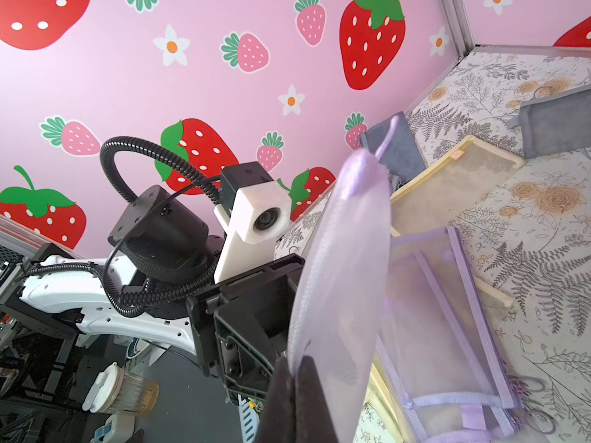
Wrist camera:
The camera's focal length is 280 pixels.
distance camera the spot at 115,81
Measure in centimetres.
Answer:
The spot at 115,81 sits about 51.7 centimeters away.
The spot at 445,92 and the spot at 158,82: which one is nearer to the camera?
Answer:
The spot at 158,82, it seems.
Out of the spot at 297,204 and the spot at 510,418, which is closer in?
Answer:
Should be the spot at 510,418.
Give the depth of the spot at 325,15 relative to the camera. Measure in centimetres.
Answer:
Close to 57.4 centimeters.
Guess how far the spot at 173,139 is from the lens. Measure in centimetres.
Answer:
I'd estimate 59.6 centimeters.
